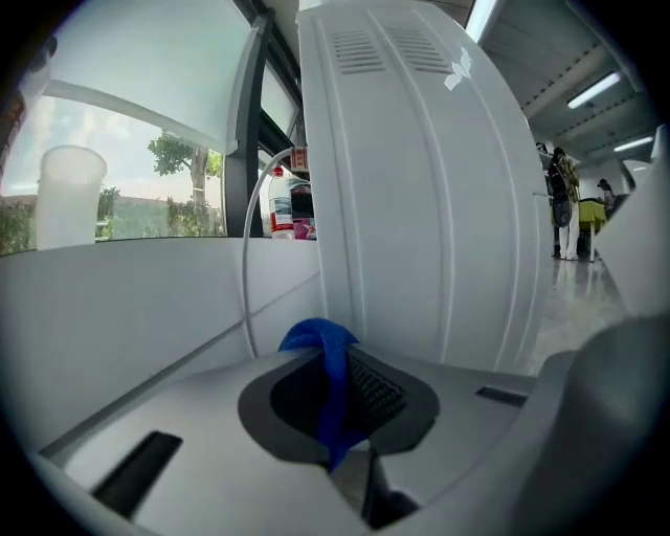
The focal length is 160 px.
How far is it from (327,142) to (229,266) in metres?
0.15

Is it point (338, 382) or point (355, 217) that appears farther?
point (355, 217)

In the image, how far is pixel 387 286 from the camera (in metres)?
0.13

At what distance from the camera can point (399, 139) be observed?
10.9cm

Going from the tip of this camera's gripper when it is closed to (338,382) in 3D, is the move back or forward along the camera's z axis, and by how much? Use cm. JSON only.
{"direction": "back", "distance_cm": 2.0}

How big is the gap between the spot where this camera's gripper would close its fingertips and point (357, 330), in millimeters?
33

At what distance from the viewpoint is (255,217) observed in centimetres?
53.0

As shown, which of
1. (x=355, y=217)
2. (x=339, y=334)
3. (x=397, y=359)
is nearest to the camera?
(x=397, y=359)

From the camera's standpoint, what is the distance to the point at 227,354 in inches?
4.88

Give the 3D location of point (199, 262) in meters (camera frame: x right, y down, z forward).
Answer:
(-0.111, -0.004, 0.106)

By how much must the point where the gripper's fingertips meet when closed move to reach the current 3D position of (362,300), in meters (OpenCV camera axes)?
(0.016, -0.023, 0.026)

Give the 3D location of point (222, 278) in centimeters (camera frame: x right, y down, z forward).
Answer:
(-10.5, 1.2, 12.8)

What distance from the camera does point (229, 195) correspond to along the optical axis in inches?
19.37

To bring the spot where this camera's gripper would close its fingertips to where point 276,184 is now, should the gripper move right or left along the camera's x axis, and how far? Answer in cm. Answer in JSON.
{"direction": "left", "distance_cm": 17.2}

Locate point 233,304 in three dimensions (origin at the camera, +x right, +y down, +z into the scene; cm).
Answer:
(-10.0, 3.7, 13.9)

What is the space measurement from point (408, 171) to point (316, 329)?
14.4 centimetres

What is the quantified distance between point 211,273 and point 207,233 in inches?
20.02

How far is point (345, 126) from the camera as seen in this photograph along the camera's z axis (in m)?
0.12

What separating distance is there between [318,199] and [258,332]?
0.16 m

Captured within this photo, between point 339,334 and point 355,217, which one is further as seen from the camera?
point 355,217

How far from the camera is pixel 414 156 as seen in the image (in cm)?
11.0

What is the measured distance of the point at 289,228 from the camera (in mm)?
403

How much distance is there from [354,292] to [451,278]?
0.09 m

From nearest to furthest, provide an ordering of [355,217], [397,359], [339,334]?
[397,359]
[339,334]
[355,217]

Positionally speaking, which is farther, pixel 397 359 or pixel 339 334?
pixel 339 334

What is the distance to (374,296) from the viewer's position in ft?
0.44

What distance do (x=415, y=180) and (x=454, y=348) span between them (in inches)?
6.62
